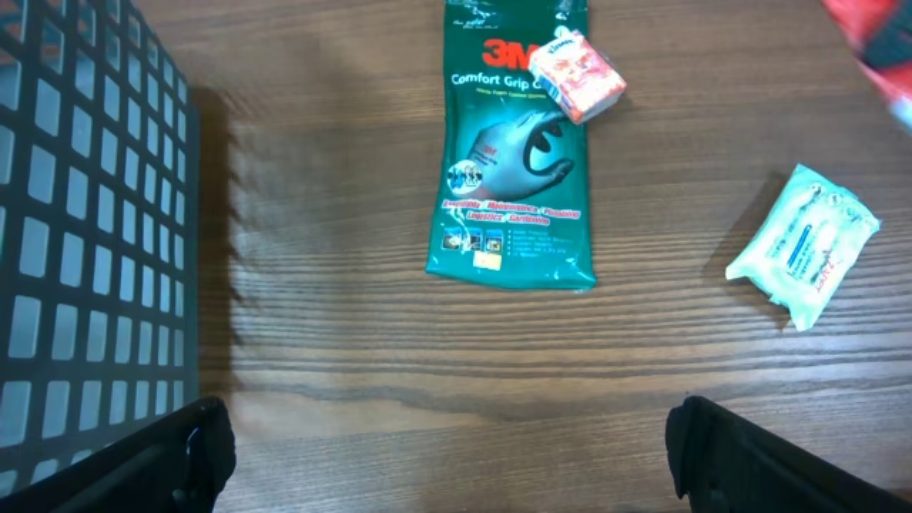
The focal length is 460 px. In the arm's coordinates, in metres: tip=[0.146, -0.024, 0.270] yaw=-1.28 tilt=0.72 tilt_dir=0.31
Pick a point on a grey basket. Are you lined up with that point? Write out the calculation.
Grey basket: pixel (100, 123)
Spot straight below the gripper: (460, 393)
Offset right in the picture ≈ -0.208 m
Offset up in the picture ≈ 0.150 m
Picture right, in the arm's axes = (cos(yaw), sin(yaw)) = (cos(-1.28), sin(-1.28)) = (0.287, -0.958)
Picture up, in the arm's axes = (-sin(yaw), cos(yaw)) = (0.958, 0.287)
Move = offset right × picture right + offset up × picture up = -0.208 × (0.287, -0.958) + 0.150 × (0.958, 0.287) = (0.084, 0.242) m
Goal = tip + move = (0.146, -0.024) + (0.084, 0.242) = (0.230, 0.218) m
Length of the move = √(0.084² + 0.242²) = 0.256 m
Lined up (within 0.02 m)? 0.256 ≥ 0.02, so no
